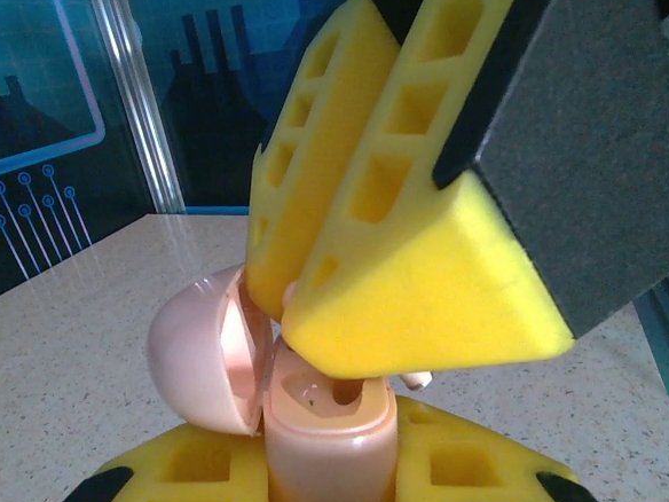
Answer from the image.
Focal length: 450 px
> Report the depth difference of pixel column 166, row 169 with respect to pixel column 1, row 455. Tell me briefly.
Roughly 47.5 cm farther from the camera.
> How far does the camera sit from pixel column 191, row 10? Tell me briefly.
Somewhere near 66.1 cm.
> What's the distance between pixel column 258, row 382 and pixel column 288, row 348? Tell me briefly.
About 1.2 cm.
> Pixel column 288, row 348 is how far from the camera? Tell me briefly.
Roughly 8.0 cm.
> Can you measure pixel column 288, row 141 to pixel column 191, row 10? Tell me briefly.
Close to 69.3 cm.
